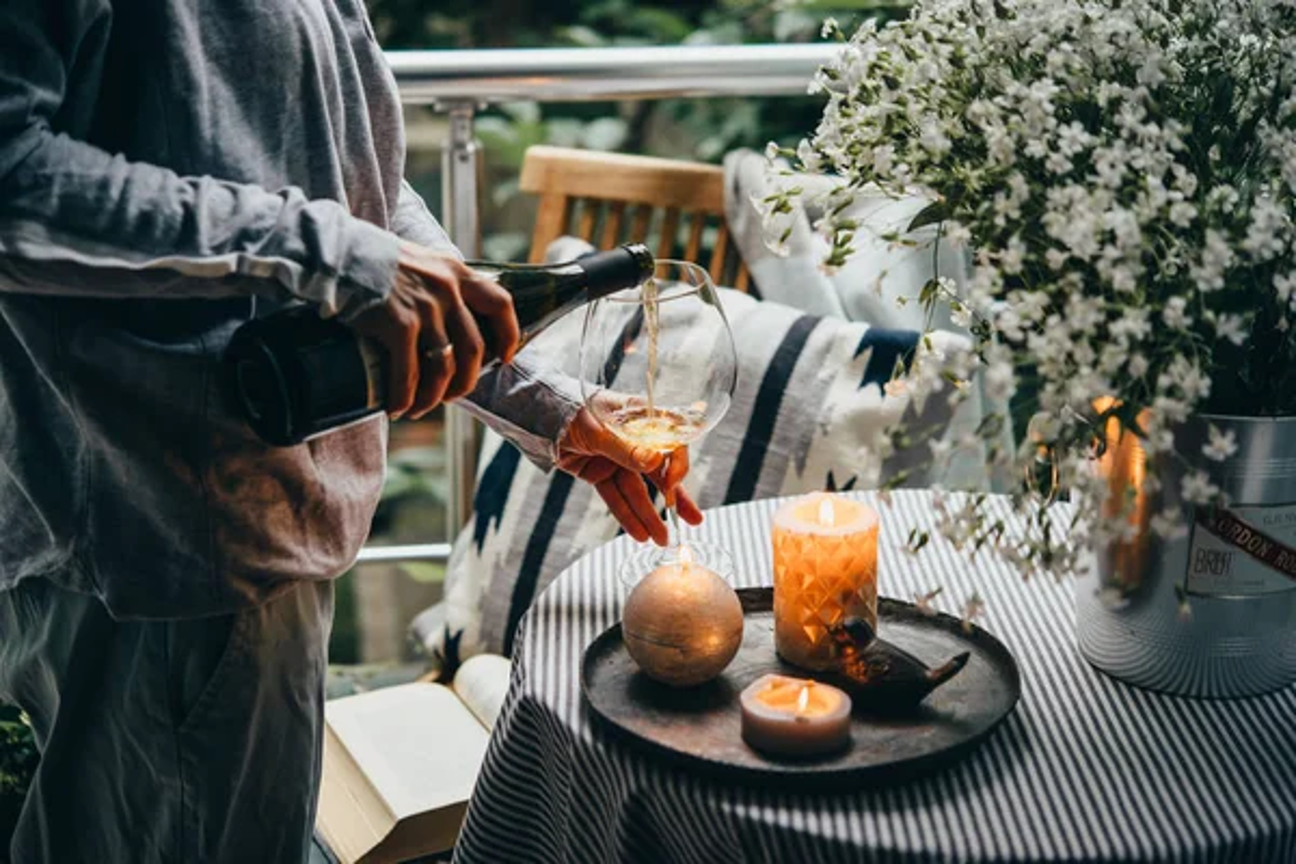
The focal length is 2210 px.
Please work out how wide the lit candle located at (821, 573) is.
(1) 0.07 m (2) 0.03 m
1
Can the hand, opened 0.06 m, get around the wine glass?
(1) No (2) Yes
1
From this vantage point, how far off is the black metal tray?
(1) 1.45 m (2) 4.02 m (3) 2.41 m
1
